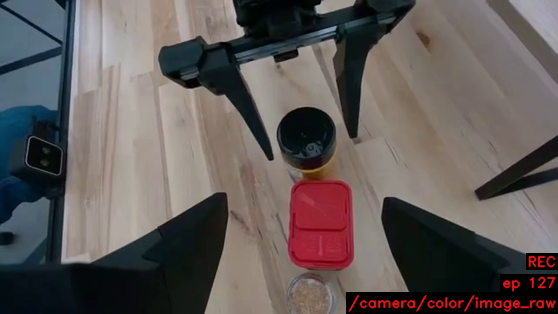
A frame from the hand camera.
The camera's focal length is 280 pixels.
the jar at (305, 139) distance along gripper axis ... 0.106 m.
